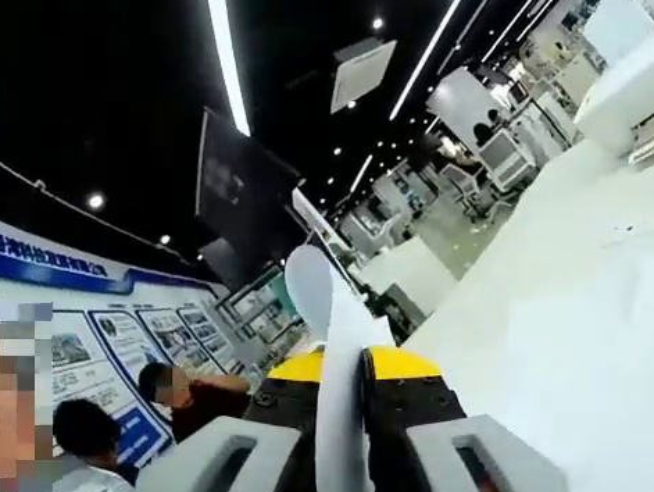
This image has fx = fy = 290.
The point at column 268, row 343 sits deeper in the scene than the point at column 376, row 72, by 1.7 meters.
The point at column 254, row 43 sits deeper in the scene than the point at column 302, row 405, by 1.9 meters.
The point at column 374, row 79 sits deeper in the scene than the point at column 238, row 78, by 1.4 meters.
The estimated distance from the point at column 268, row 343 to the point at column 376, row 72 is 4.6 meters.
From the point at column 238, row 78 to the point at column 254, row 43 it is 0.4 meters.
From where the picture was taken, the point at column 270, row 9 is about 1.7 meters away.
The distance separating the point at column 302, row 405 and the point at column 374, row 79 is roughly 4.0 meters.
